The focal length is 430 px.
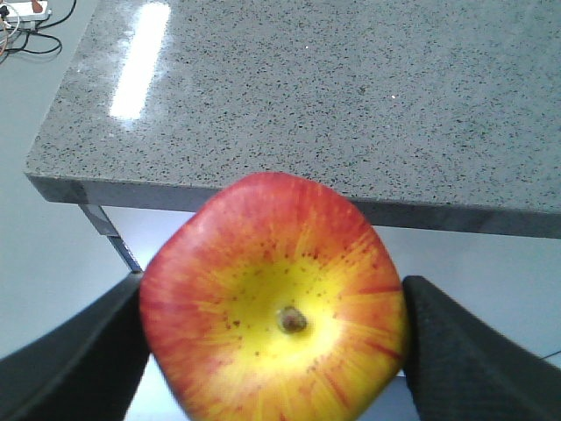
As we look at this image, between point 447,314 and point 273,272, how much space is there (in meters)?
0.039

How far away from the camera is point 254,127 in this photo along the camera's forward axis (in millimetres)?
357

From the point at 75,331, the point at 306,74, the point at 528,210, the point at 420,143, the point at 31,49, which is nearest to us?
the point at 75,331

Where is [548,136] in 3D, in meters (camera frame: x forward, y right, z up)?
(0.360, 0.223, 0.050)

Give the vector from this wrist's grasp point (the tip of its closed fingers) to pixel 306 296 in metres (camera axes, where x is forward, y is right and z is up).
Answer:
(-0.021, 0.006, 0.007)

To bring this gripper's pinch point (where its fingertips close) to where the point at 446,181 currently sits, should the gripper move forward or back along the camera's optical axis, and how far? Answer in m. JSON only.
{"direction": "forward", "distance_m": 0.214}

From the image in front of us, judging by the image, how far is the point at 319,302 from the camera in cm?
9.9

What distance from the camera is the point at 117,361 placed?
0.093m

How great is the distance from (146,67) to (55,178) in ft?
0.427

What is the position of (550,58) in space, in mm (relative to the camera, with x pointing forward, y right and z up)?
(412, 258, 132)

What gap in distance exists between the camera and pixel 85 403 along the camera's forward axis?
7.8 centimetres

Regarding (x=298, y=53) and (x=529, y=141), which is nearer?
(x=529, y=141)

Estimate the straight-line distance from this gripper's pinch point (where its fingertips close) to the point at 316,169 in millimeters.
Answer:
225

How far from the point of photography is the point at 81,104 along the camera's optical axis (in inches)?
14.27

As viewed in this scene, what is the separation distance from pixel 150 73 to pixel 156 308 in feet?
0.988

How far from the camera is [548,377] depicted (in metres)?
0.073

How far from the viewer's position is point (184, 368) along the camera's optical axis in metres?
0.091

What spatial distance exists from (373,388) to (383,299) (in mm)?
19

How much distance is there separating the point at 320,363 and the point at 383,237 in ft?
0.939

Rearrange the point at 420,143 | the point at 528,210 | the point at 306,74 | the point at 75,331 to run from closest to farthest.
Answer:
1. the point at 75,331
2. the point at 528,210
3. the point at 420,143
4. the point at 306,74

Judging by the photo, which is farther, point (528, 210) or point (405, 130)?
point (405, 130)

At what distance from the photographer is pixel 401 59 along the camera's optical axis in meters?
0.408

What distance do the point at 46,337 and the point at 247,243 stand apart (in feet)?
0.140

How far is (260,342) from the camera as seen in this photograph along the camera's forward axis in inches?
3.71

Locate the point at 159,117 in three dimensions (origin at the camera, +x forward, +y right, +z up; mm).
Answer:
(359, -100, 66)

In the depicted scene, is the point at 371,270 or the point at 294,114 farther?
the point at 294,114

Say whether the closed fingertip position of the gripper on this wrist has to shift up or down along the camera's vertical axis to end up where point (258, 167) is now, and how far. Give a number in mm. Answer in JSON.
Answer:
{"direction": "up", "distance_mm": 53}
